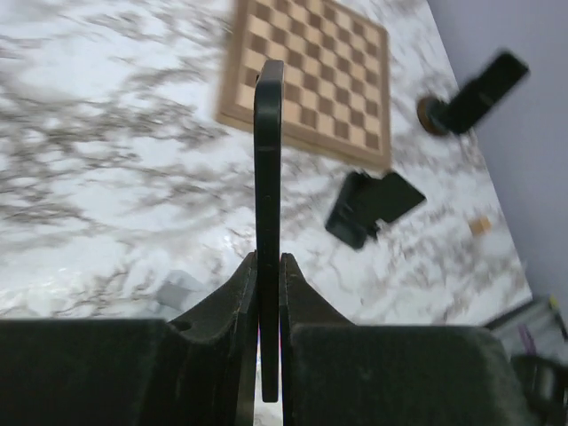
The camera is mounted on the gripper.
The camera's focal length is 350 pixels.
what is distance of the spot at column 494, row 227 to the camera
Approx. 68.5 centimeters
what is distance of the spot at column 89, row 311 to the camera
Approx. 35.0 centimeters
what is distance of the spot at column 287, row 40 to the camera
Approx. 52.5 centimeters
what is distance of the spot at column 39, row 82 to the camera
Approx. 38.1 centimeters
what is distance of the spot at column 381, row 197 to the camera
Approx. 45.6 centimeters
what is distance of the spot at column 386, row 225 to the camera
Approx. 55.7 centimeters
